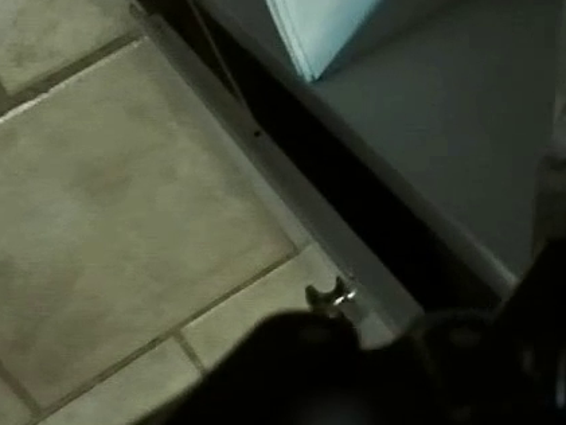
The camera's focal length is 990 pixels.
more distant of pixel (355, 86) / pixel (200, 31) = pixel (200, 31)
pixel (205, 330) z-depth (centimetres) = 105
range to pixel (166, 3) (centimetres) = 82
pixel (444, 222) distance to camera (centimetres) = 46
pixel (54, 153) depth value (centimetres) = 89
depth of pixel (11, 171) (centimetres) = 88
